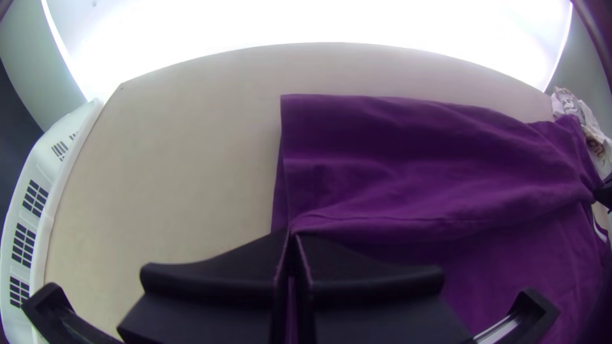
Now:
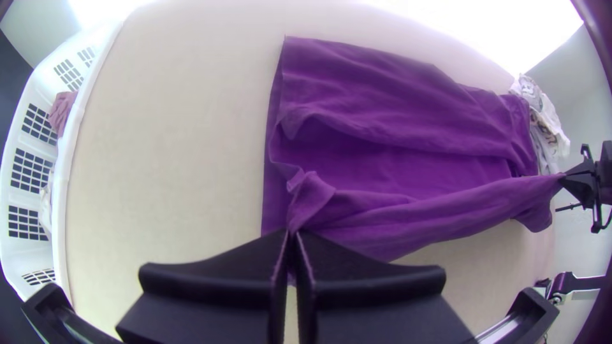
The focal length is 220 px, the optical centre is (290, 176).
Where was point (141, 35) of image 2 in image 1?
[113, 124]
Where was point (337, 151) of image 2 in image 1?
hidden
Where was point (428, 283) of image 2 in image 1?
on the gripper
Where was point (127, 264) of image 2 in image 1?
out of view
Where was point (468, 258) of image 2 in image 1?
out of view
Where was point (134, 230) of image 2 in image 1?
out of view
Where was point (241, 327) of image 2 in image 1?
on the gripper
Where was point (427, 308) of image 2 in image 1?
on the gripper
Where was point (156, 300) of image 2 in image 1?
on the gripper
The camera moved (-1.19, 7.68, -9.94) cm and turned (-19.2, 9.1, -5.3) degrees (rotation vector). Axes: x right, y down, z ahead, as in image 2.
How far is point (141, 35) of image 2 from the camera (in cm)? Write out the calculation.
Match in image 1: (113, 124)
Lens distortion: too large to triangulate
Estimated depth ≈ 23.9 cm
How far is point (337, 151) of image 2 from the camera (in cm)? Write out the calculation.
Match in image 1: hidden, so can't triangulate
Estimated depth ≈ 22.0 cm
